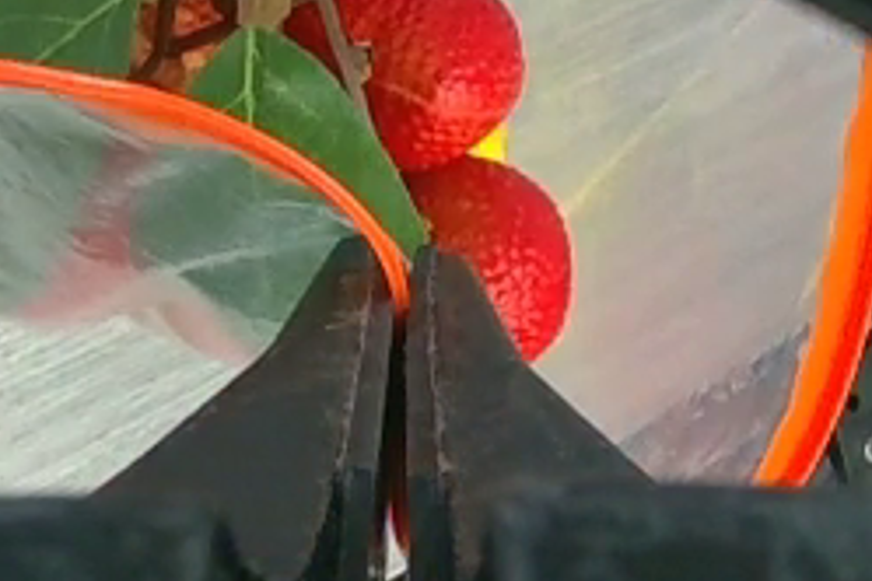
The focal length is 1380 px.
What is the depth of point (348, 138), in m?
0.155
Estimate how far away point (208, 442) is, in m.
0.090
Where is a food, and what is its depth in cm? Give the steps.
Pixel: (492, 215)
Edges: (447, 165), (565, 313)
Size in the image = √((565 − 447)² + (313 − 165)²) = 189 px
Physical size ≈ 3.2 cm
Distance from the camera = focal length × physical size ÷ size in the image = 1380 × 3.2 ÷ 189 = 23.4 cm
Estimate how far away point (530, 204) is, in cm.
22.5
